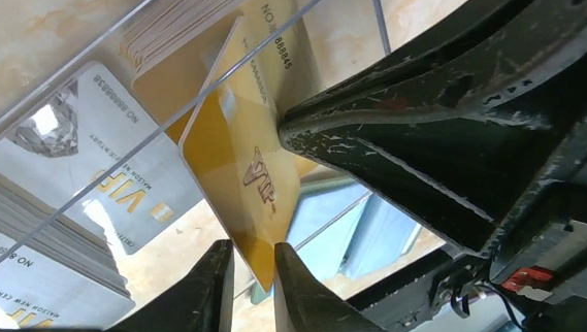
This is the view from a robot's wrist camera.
[request] What's the straight distance from the spot at pixel (339, 252) over to the spot at pixel (108, 193)?
(A) 18.9 cm
(B) 39.8 cm
(C) 84.2 cm
(D) 8.9 cm
[reply] A
[request] how much farther is the spot at pixel (339, 252) compared to the spot at pixel (72, 133)
(A) 16.8 cm
(B) 8.2 cm
(C) 34.3 cm
[reply] A
[request] How far back from the lens is the spot at pixel (271, 113)?
(A) 15.8 cm
(B) 9.6 cm
[reply] A
[request] Check whether the distance from the camera to the spot at pixel (102, 324) exceeds 30 cm.
(A) Yes
(B) No
[reply] B
[request] From where this photo was taken, how far away is the spot at pixel (108, 193)?
(A) 11.1 cm
(B) 18.1 cm
[reply] B
[request] please estimate depth for the spot at pixel (383, 204)
(A) 30.7 cm
(B) 7.9 cm
(C) 4.0 cm
(D) 15.6 cm
[reply] A
